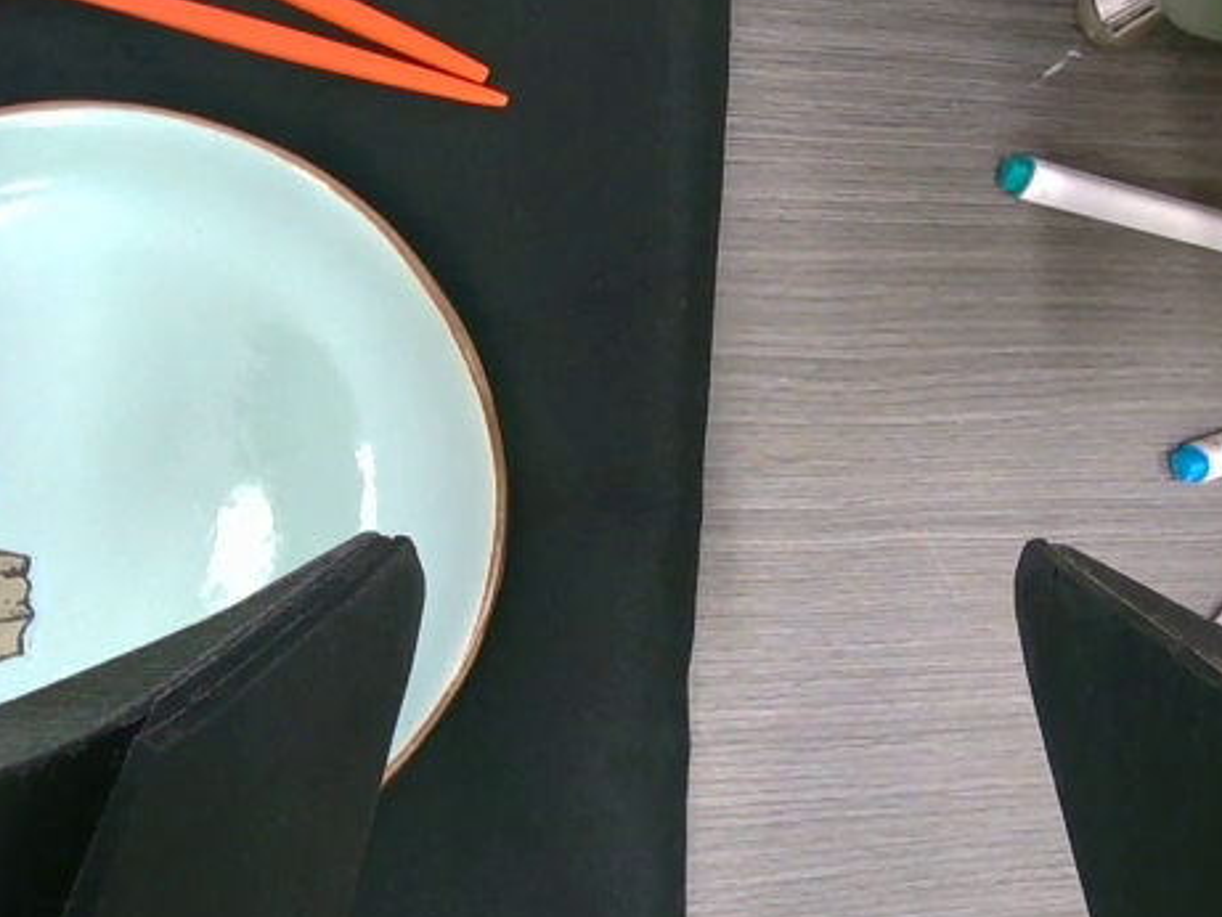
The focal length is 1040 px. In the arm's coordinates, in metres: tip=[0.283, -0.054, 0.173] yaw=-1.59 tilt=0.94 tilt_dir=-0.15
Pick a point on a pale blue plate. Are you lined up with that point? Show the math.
Pale blue plate: at (181, 369)
Spot straight below the gripper: (628, 522)
Offset right in the picture ≈ -0.118 m
Offset up in the picture ≈ 0.041 m
Picture right, in the arm's axes = (cos(yaw), sin(yaw)) = (cos(-1.59), sin(-1.59)) = (-0.019, -1.000)
Picture up, in the arm's axes = (-sin(yaw), cos(yaw)) = (1.000, -0.019)
Move = offset right × picture right + offset up × picture up = -0.118 × (-0.019, -1.000) + 0.041 × (1.000, -0.019) = (0.043, 0.117) m
Target = tip + move = (0.283, -0.054) + (0.043, 0.117) = (0.326, 0.063) m
Length of the move = √(0.043² + 0.117²) = 0.125 m
Lined up (within 0.02 m)? 0.125 ≥ 0.02, so no
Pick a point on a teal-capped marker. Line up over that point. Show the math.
Teal-capped marker: at (1040, 184)
Spot straight below the gripper: (628, 522)
Offset right in the picture ≈ 0.126 m
Offset up in the picture ≈ 0.102 m
Picture right, in the arm's axes = (cos(yaw), sin(yaw)) = (cos(-1.59), sin(-1.59)) = (-0.019, -1.000)
Picture up, in the arm's axes = (-sin(yaw), cos(yaw)) = (1.000, -0.019)
Move = offset right × picture right + offset up × picture up = 0.126 × (-0.019, -1.000) + 0.102 × (1.000, -0.019) = (0.100, -0.128) m
Target = tip + move = (0.283, -0.054) + (0.100, -0.128) = (0.383, -0.182) m
Length of the move = √(0.100² + (-0.128)²) = 0.162 m
Already lined up (within 0.02 m)? 0.162 ≥ 0.02, so no
